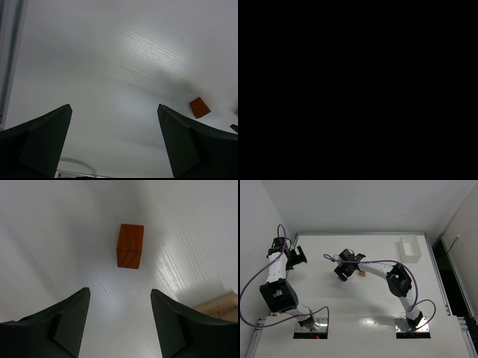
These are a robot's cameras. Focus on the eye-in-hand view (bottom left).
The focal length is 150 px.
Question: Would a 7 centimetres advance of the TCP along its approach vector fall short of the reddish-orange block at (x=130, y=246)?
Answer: no

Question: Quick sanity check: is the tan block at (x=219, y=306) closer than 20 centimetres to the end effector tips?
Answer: yes

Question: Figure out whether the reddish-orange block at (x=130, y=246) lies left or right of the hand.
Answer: right

